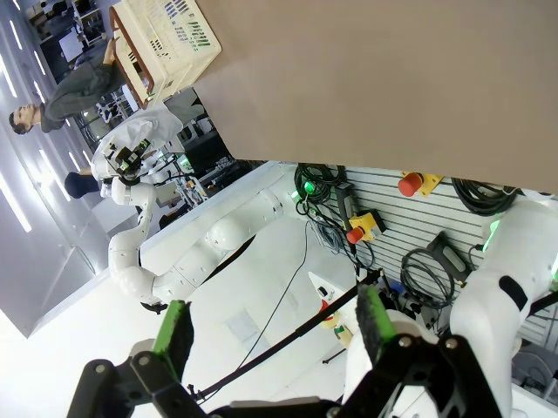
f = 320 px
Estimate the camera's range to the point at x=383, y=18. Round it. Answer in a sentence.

Relative to the camera, the point at x=383, y=18 sits at a depth of 33 centimeters.

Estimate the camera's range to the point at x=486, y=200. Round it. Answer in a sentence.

Relative to the camera, the point at x=486, y=200 sits at a depth of 48 centimeters.

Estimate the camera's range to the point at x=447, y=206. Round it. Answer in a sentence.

Relative to the camera, the point at x=447, y=206 sits at a depth of 60 centimeters.

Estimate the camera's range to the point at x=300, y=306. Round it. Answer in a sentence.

Relative to the camera, the point at x=300, y=306 sits at a depth of 234 centimeters.

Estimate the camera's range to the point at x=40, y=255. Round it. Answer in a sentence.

Relative to the camera, the point at x=40, y=255 sits at a depth of 237 centimeters.

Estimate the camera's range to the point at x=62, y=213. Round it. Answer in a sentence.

Relative to the camera, the point at x=62, y=213 sits at a depth of 344 centimeters.

